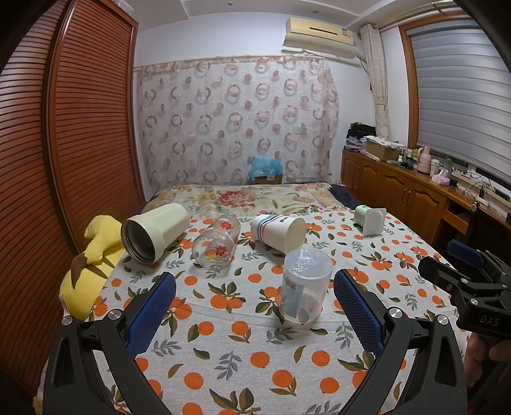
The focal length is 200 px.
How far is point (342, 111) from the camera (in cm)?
198.4
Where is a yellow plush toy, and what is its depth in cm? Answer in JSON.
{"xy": [92, 268], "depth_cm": 39.5}
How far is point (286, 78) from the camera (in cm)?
178.2
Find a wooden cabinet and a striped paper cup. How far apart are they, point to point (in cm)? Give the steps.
Wooden cabinet: at (415, 192), depth ≈ 113.2 cm
Striped paper cup: at (278, 233), depth ≈ 32.4 cm
Difference across the image ≈ 121.8 cm
Depth difference = 113.2 − 32.4 = 80.8 cm
Distance = √(difference across the image² + depth difference²) = √(121.8² + 80.8²) = 146.2 cm
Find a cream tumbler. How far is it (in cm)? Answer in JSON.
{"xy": [153, 233], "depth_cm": 29.2}
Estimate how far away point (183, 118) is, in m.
1.885
